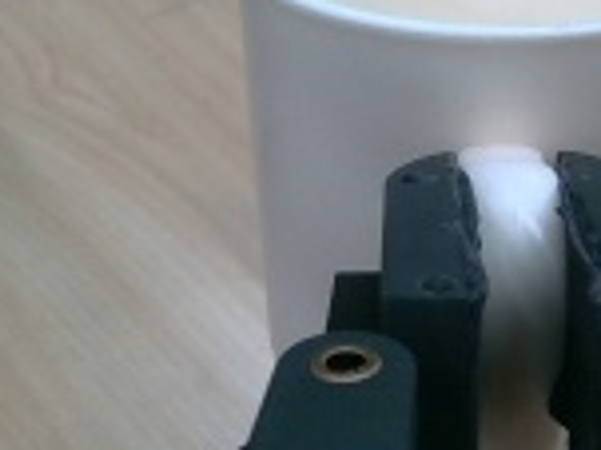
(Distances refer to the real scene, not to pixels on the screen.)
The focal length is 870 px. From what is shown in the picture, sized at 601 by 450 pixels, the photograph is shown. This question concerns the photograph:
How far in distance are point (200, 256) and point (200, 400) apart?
2.63 inches

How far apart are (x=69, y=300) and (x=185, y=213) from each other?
60 mm

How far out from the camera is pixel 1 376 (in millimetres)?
340

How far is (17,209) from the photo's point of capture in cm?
39.7

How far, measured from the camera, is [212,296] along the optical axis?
0.356 meters

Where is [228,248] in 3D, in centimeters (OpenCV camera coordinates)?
(-2.8, 0.9, 37.2)

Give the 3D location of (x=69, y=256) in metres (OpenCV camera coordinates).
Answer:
(-0.093, 0.012, 0.376)

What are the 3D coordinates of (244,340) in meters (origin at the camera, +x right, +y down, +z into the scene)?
(-0.020, 0.044, 0.342)

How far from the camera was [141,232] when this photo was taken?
1.252 ft

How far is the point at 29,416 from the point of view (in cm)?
32.9

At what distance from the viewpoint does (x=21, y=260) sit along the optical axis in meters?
0.377

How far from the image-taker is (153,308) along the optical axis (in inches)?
13.98

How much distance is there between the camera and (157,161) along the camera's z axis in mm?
410

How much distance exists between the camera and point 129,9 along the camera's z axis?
490 mm
